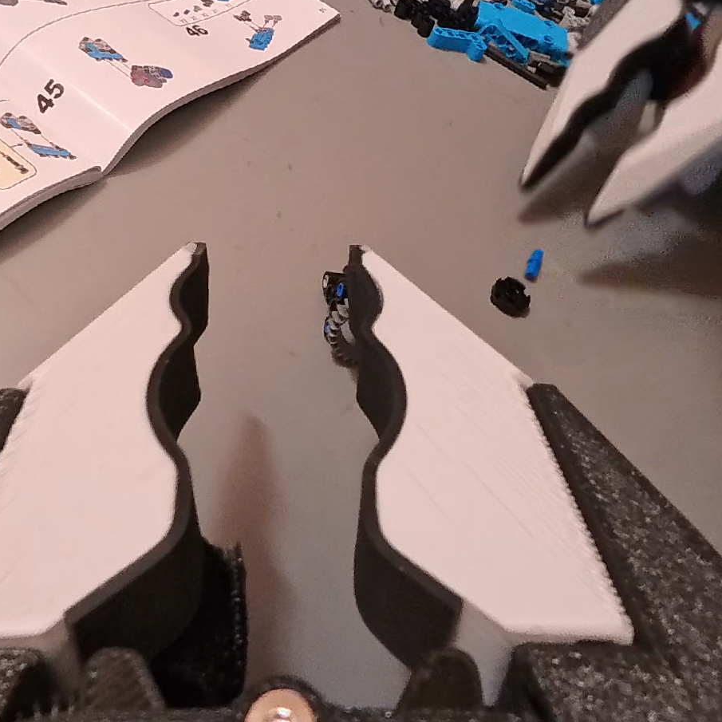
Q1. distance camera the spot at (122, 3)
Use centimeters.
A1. The spot at (122, 3) sits about 25.7 centimeters away.

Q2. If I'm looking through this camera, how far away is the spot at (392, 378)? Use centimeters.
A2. Depth: 10.0 centimeters.

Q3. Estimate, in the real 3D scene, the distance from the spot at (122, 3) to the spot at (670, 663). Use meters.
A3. I get 0.296 meters.

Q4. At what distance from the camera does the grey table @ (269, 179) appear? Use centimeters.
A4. Estimated at 25.3 centimeters.

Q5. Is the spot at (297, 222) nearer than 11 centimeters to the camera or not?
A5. no

